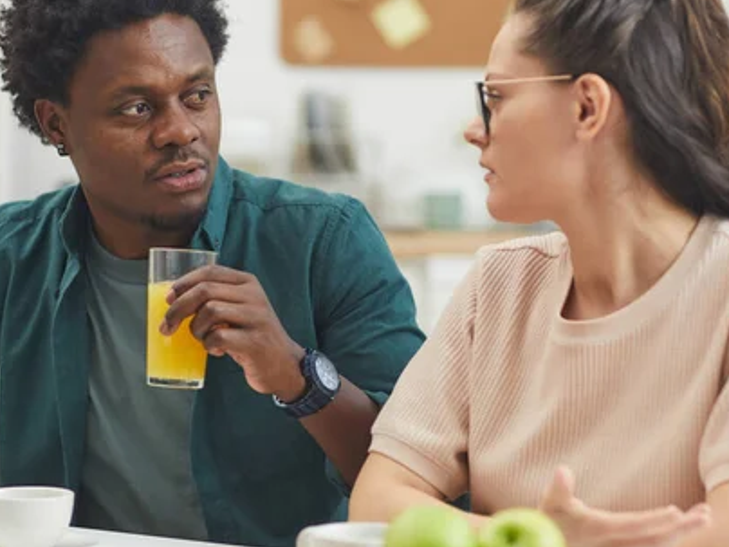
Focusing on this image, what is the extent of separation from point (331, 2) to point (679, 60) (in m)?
3.12

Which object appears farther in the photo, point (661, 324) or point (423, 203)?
point (423, 203)

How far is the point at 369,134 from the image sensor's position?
4.63 metres

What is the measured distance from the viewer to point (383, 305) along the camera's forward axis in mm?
1979

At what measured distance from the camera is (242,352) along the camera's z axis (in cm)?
171

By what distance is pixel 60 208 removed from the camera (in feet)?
6.94

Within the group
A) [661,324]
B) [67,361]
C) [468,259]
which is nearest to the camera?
[661,324]

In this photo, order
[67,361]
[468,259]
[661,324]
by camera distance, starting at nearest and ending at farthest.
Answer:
[661,324]
[67,361]
[468,259]

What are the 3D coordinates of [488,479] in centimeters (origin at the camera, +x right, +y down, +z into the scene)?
(13, 22, 165)

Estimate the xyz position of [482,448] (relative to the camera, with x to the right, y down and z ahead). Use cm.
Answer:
(13, 19, 167)

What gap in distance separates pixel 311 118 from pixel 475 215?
1.85ft

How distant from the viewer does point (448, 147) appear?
182 inches

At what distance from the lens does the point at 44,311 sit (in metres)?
2.04

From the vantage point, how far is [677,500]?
1529 millimetres

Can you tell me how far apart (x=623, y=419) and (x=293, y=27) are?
10.6 ft

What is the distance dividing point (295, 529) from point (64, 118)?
2.09 ft

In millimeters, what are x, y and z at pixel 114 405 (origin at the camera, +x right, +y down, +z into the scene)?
(-332, 175, 2008)

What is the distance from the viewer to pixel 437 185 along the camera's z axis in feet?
14.3

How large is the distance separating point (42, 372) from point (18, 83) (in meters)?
0.40

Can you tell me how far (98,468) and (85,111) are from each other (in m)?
0.47

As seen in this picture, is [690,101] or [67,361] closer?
[690,101]

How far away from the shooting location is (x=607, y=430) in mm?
1571

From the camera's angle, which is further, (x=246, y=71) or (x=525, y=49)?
(x=246, y=71)
